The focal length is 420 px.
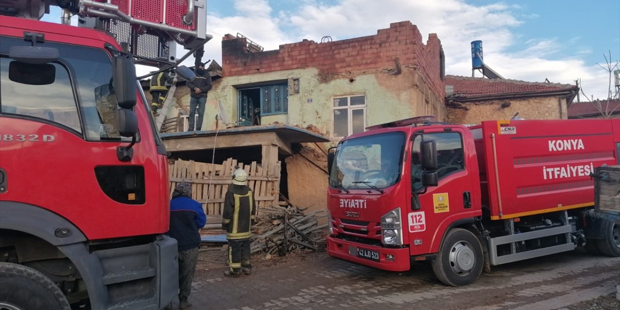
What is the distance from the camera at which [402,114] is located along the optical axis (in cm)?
1171

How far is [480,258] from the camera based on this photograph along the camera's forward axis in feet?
20.0

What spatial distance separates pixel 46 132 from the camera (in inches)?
123

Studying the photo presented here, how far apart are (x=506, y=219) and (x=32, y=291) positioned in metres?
6.12

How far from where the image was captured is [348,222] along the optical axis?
6.22m

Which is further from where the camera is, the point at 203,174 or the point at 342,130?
the point at 342,130

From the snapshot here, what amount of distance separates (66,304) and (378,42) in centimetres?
1087

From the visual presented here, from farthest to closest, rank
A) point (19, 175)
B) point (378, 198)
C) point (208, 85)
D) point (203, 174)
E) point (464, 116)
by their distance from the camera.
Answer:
point (464, 116) → point (208, 85) → point (203, 174) → point (378, 198) → point (19, 175)

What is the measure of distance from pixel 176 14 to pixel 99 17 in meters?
0.80

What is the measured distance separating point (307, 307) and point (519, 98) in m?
14.8

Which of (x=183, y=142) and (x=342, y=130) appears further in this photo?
(x=342, y=130)

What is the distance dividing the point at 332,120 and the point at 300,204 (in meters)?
2.67

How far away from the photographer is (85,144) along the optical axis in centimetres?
327

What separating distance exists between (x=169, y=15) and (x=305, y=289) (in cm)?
407

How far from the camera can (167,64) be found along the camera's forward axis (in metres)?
4.73

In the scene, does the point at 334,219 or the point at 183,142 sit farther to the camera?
the point at 183,142

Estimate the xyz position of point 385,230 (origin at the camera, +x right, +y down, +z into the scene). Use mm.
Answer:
(1002, 1008, 5555)

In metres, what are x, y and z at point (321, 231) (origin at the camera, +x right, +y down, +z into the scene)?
(0.25, 1.69, 9.23)

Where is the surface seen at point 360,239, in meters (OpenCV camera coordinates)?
(0.74, 1.22, 6.07)

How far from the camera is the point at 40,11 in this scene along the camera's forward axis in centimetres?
404

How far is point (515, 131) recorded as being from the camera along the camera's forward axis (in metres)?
6.50

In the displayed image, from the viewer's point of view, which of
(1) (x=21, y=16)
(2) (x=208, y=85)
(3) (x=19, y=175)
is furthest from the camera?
(2) (x=208, y=85)

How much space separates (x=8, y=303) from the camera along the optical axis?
2867mm
